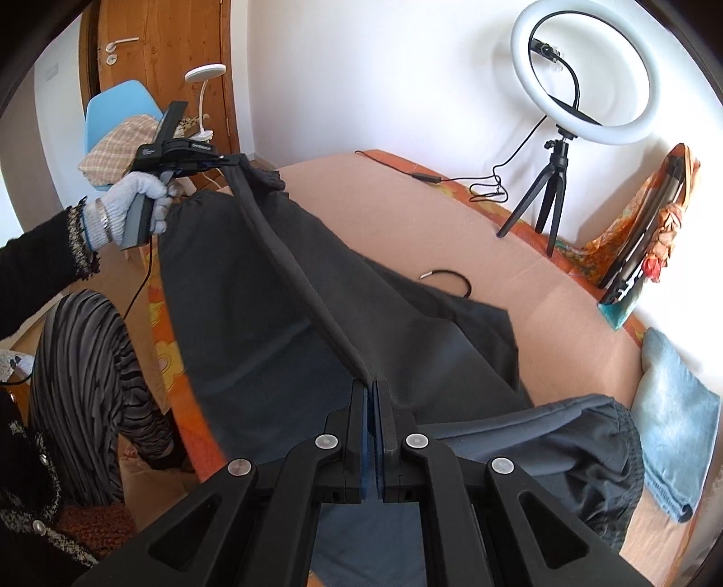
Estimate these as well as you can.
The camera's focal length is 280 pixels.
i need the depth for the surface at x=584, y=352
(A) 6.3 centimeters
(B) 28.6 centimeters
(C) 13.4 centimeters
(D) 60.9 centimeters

(B)

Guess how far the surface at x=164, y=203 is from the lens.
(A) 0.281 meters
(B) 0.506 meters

(A)

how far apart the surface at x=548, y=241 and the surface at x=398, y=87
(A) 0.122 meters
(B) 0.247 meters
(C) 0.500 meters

(C)

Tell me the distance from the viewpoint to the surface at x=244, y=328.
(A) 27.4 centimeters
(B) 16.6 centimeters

(A)

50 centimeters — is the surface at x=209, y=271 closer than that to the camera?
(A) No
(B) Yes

(B)

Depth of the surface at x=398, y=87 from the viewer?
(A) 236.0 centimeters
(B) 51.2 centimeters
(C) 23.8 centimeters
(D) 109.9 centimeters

(B)

